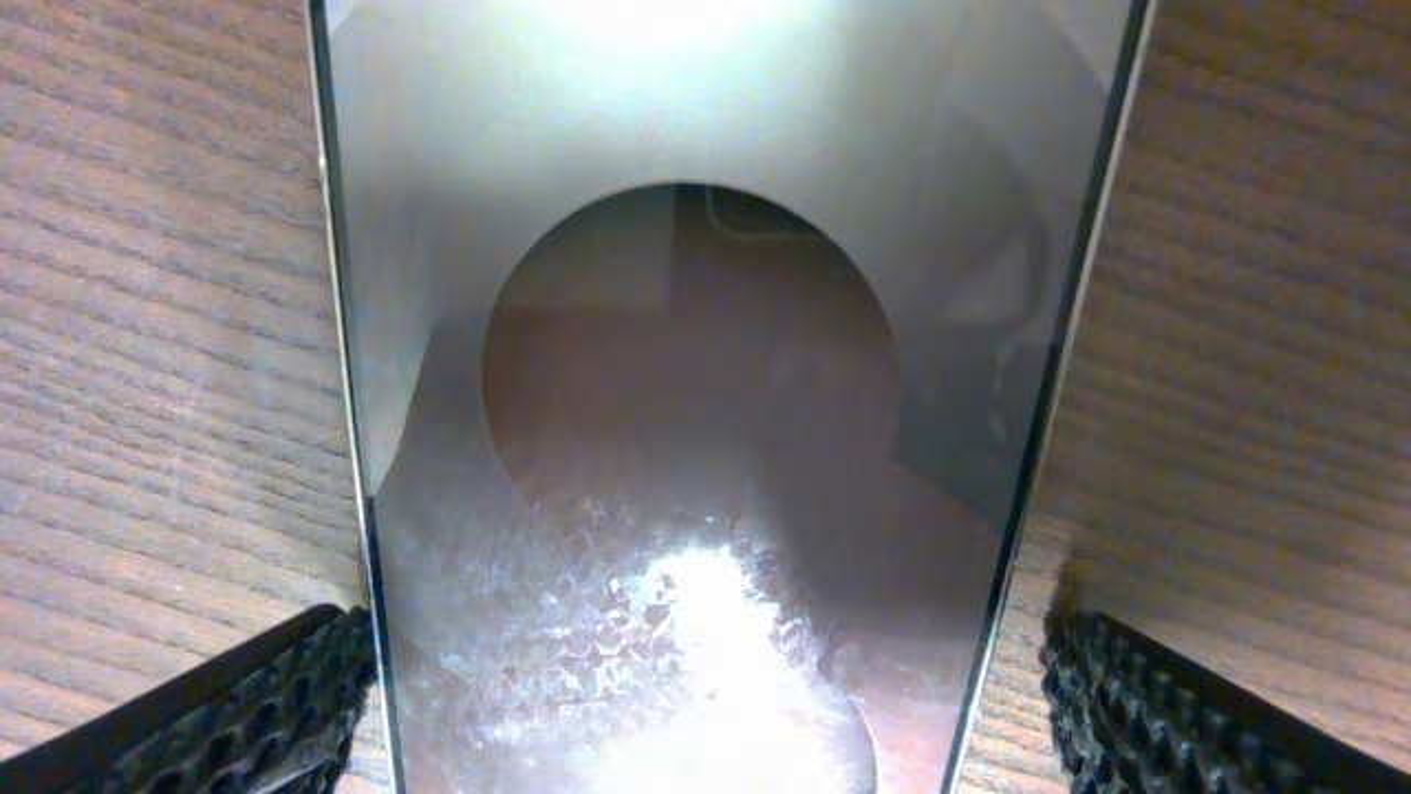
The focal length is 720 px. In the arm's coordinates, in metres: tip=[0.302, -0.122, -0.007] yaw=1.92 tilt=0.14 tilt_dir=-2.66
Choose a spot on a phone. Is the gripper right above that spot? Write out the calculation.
Phone: at (713, 219)
Where the gripper would land: (704, 641)
Error right in the image: about 0.001 m
Error up in the image: about 0.055 m
Image right, in the arm's axes = (cos(yaw), sin(yaw)) = (cos(1.92), sin(1.92)) = (-0.342, 0.940)
Image up, in the arm's axes = (-sin(yaw), cos(yaw)) = (-0.940, -0.342)
Move = error right * image right + error up * image up = 0.001 * (-0.342, 0.940) + 0.055 * (-0.940, -0.342) = (-0.052, -0.018) m
Goal = tip + move = (0.302, -0.122) + (-0.052, -0.018) = (0.250, -0.140) m
Distance to move = sqrt((-0.052)^2 + (-0.018)^2) = 0.055 m
Lined up (within 0.02 m)? 0.055 >= 0.02, so no
